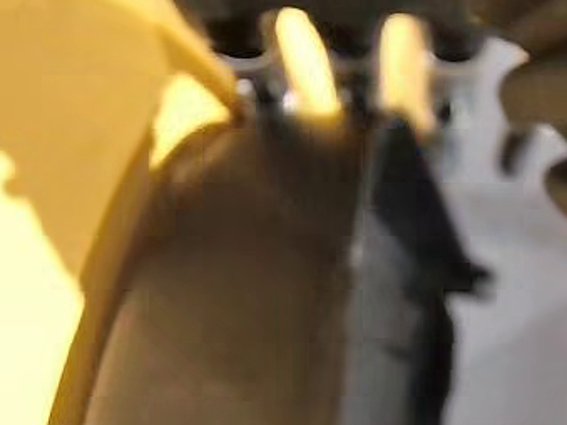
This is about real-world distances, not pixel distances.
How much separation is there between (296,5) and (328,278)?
0.048 m

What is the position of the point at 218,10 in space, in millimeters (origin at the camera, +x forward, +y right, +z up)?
(102, -11, 36)

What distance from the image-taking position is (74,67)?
18.3 cm

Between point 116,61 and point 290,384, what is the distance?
13.1 cm

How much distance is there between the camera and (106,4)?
179mm

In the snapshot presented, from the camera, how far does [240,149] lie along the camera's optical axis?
11.8 centimetres

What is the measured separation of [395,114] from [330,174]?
40 mm

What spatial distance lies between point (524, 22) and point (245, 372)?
0.069 metres

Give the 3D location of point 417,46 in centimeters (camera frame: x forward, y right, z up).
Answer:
(12.6, 3.3, 4.1)

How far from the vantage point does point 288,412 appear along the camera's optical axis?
8.2 cm

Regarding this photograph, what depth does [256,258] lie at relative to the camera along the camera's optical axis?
0.328 ft

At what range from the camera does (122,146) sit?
175mm

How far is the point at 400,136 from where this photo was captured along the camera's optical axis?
14.3 cm

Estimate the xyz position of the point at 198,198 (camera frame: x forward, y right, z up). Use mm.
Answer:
(116, -18, 3)

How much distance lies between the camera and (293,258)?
3.78 inches

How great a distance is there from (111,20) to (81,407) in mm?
121

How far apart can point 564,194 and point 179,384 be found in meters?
0.073

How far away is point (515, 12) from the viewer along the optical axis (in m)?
0.060
